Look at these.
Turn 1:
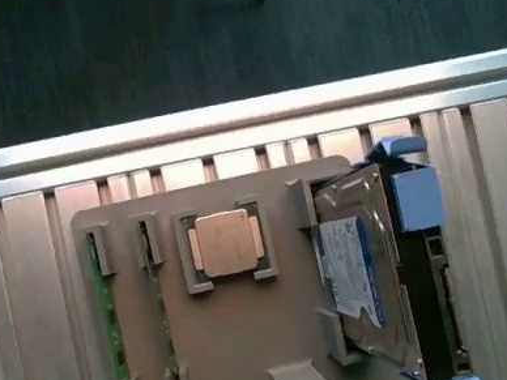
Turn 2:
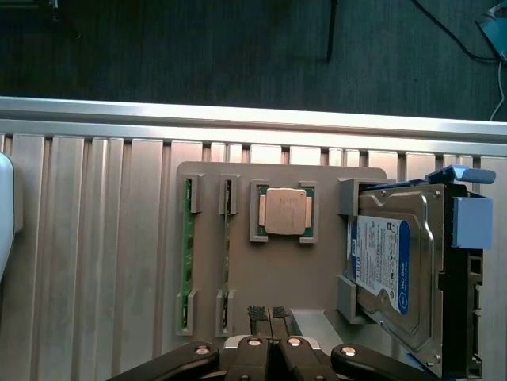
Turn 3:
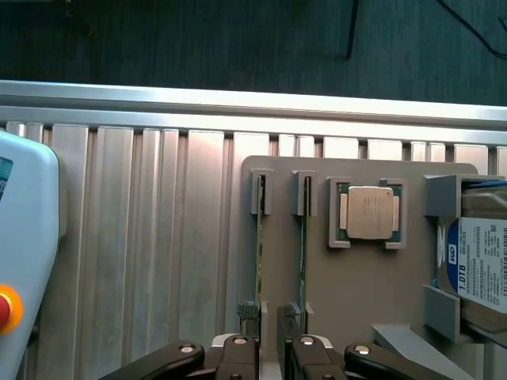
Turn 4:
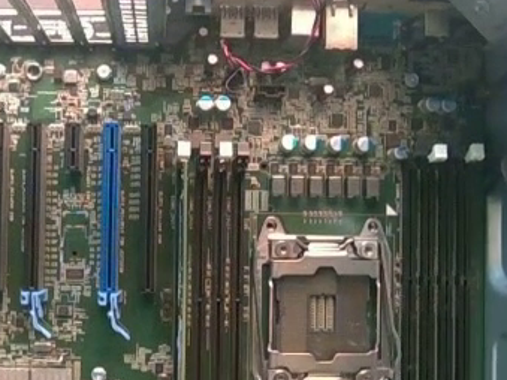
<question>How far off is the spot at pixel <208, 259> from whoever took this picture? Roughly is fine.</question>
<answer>320 mm</answer>
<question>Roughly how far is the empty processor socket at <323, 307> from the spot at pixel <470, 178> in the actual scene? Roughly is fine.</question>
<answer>108 mm</answer>
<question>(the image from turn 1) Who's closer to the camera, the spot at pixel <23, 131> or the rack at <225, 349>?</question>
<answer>the rack at <225, 349></answer>
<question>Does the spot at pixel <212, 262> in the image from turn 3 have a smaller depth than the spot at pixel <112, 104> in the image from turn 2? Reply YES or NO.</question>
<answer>YES</answer>
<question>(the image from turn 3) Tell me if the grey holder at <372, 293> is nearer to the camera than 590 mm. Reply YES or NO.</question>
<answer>YES</answer>
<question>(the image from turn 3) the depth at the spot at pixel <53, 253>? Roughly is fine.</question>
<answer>233 mm</answer>
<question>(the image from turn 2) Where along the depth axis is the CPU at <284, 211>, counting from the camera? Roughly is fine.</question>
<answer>293 mm</answer>
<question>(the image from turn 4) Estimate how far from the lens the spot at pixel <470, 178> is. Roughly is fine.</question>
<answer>346 mm</answer>
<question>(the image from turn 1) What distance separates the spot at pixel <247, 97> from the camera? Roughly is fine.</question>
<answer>1258 mm</answer>
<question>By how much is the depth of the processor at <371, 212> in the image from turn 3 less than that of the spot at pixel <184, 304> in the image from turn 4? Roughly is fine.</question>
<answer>60 mm</answer>
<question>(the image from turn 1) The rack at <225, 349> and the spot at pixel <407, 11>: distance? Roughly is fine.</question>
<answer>1190 mm</answer>
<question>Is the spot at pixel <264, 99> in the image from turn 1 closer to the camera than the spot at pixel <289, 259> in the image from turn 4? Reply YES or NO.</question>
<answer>NO</answer>
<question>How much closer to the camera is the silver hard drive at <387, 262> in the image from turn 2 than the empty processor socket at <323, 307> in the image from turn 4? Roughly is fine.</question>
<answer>112 mm</answer>
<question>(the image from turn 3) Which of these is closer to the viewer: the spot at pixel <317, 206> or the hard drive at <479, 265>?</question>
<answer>the hard drive at <479, 265></answer>
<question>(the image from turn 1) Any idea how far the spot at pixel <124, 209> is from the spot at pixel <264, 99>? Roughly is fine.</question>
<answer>133 mm</answer>
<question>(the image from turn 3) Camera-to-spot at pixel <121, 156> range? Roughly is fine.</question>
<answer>272 mm</answer>
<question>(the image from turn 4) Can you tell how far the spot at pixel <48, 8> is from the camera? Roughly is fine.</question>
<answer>259 mm</answer>
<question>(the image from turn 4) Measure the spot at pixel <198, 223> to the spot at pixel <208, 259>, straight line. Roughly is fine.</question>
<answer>20 mm</answer>
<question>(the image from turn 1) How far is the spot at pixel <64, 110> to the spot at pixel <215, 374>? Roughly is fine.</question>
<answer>990 mm</answer>
